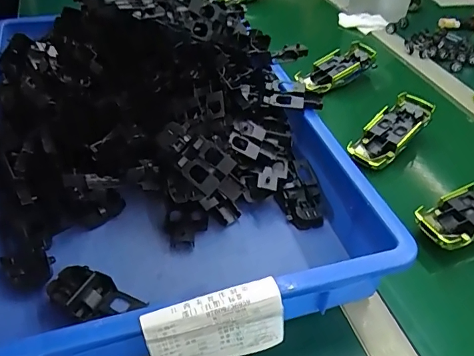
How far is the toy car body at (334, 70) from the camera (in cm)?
71.1
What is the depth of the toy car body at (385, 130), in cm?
58.5
